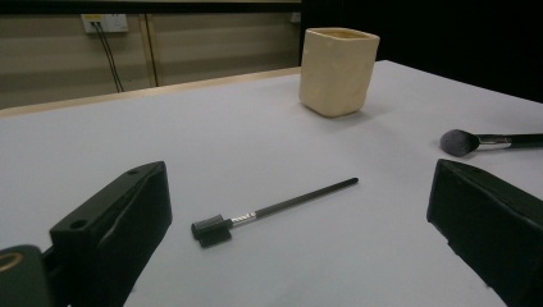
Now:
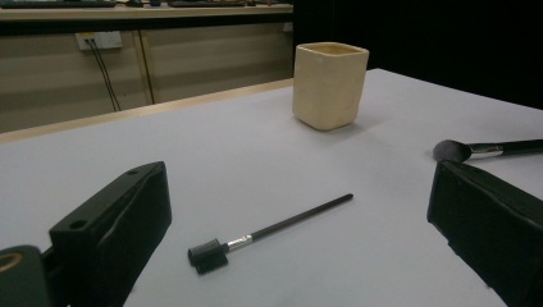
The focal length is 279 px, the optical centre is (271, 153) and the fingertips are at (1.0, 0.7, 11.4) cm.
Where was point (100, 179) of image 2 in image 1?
[103, 156]
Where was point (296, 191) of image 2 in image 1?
[301, 173]
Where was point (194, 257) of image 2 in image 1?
[197, 231]
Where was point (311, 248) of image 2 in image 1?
[315, 228]
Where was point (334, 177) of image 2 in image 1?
[339, 162]
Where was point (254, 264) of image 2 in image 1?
[257, 240]
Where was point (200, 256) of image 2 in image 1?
[203, 230]
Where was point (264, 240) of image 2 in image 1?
[268, 218]
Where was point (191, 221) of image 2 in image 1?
[193, 198]
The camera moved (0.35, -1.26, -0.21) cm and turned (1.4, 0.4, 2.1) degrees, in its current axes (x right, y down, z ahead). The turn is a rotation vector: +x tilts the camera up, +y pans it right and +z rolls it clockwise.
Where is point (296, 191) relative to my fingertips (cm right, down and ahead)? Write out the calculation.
Match in image 1: (301, 173)
Lens distortion: small
Corrected for the turn = (301, 173) rotated by (-1.4, -0.4, -2.1) degrees = (300, 179)
Disparity in y = 179 - 191 = -12 px
Pixels from centre = 179 - 153 = 26 px
Depth = (focal length · move down - pixels from centre · move ahead) / disparity = (279 · (-1.26) - 26 · (-0.21)) / (-12) = (-351.54 - (-5.46)) / (-12) = -346.08 / (-12) = 28.8 cm
Right of the camera = (x - centre x) · depth / focal length = (296 - 271) · 28.8 / 279 = 2.6 cm
Down from the camera = (y - centre y) · depth / focal length = (191 - 153) · 28.8 / 279 = 3.9 cm
From the fingertips = (right, down, depth) - fingertips = (2.6, 3.9, 28.8) - (1.0, 0.7, 11.4) = (1.6, 3.2, 17.4) cm
Is that point where the fingertips would close? no
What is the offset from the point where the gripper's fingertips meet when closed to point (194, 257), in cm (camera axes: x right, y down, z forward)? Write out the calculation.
Match in image 1: (197, 231)
Lens distortion: small
Corrected for the turn = (197, 231) rotated by (-1.4, -0.4, -2.1) degrees = (197, 241)
Disparity in y = 241 - 257 = -16 px
Pixels from centre = 241 - 153 = 88 px
Depth = (focal length · move down - pixels from centre · move ahead) / disparity = (279 · (-1.26) - 88 · (-0.21)) / (-16) = (-351.54 - (-18.48)) / (-16) = -333.06 / (-16) = 20.8 cm
Right of the camera = (x - centre x) · depth / focal length = (194 - 271) · 20.8 / 279 = -5.7 cm
Down from the camera = (y - centre y) · depth / focal length = (257 - 153) · 20.8 / 279 = 7.8 cm
From the fingertips = (right, down, depth) - fingertips = (-5.7, 7.8, 20.8) - (1.0, 0.7, 11.4) = (-6.7, 7.1, 9.4) cm
Is that point where the fingertips would close? no
